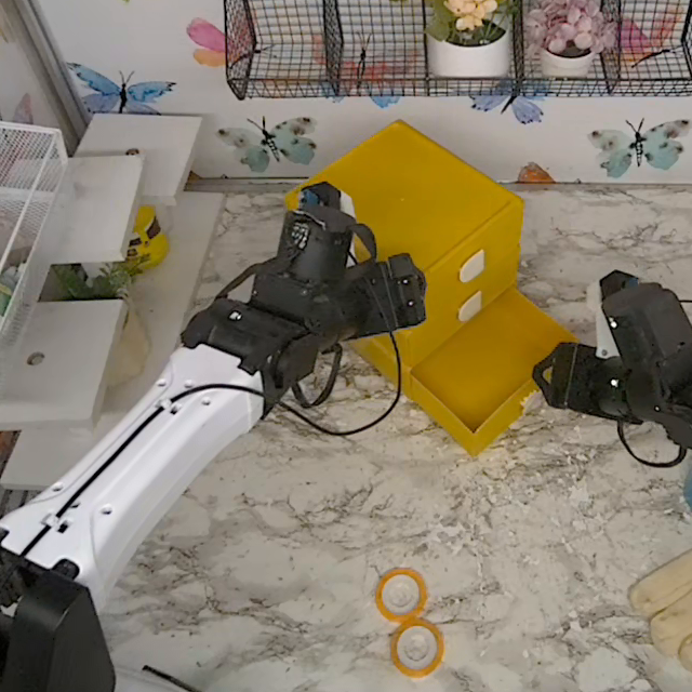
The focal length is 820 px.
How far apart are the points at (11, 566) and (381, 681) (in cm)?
47.6
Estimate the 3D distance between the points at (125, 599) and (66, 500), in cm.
47.3
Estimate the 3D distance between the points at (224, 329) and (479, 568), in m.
0.449
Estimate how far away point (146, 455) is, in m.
0.493
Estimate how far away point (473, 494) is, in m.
0.930
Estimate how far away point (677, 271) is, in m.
1.140
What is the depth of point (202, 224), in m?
1.176
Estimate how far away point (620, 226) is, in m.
1.193
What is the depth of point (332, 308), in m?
0.683
